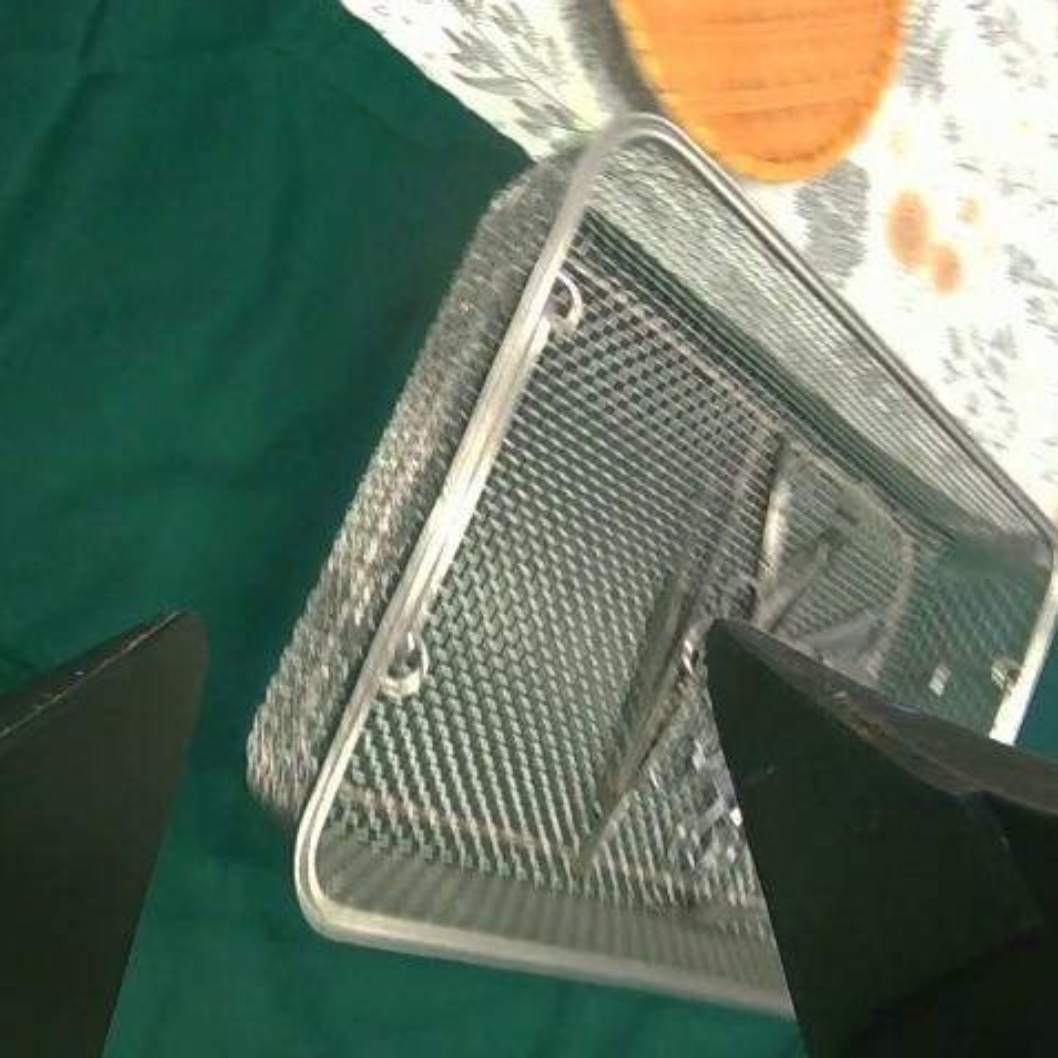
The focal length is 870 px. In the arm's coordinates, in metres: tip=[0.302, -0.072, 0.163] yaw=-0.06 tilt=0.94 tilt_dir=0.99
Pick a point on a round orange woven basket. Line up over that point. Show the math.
Round orange woven basket: pixel (775, 76)
Where the gripper would land: (198, 553)
Offset right in the picture ≈ 0.233 m
Offset up in the picture ≈ 0.185 m
Picture right, in the arm's axes = (cos(yaw), sin(yaw)) = (cos(-0.06), sin(-0.06)) = (0.998, -0.060)
Picture up, in the arm's axes = (-sin(yaw), cos(yaw)) = (0.060, 0.998)
Move = offset right × picture right + offset up × picture up = 0.233 × (0.998, -0.060) + 0.185 × (0.060, 0.998) = (0.244, 0.171) m
New position = tip + move = (0.302, -0.072) + (0.244, 0.171) = (0.546, 0.099) m
Length of the move = √(0.244² + 0.171²) = 0.298 m
Lined up already (within 0.02 m)? 0.298 ≥ 0.02, so no
